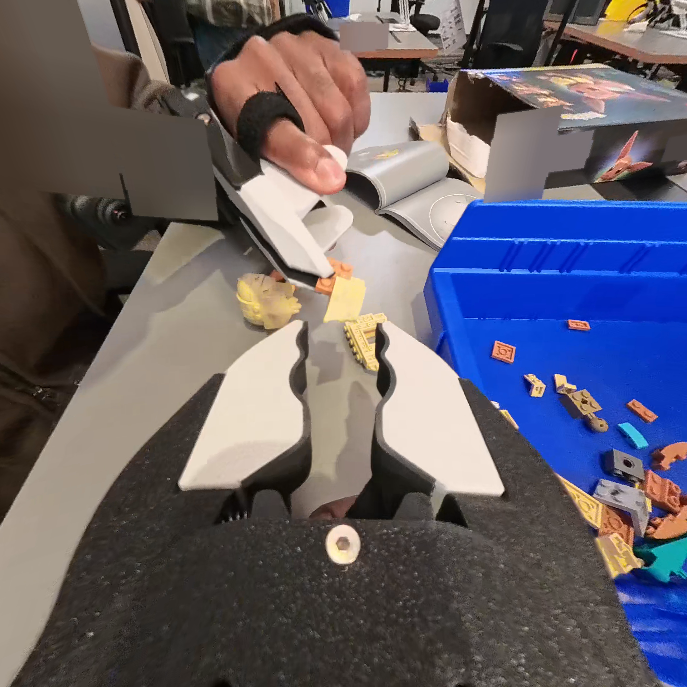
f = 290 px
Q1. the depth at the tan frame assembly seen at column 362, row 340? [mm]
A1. 233 mm

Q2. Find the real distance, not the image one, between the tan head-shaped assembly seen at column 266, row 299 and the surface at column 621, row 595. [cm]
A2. 25.7 cm

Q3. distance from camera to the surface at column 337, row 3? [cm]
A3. 187.3 cm

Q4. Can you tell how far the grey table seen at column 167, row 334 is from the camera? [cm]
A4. 24.9 cm

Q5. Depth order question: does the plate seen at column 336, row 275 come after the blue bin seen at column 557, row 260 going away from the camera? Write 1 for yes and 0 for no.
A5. 0

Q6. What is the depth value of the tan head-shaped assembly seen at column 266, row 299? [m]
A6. 0.218 m

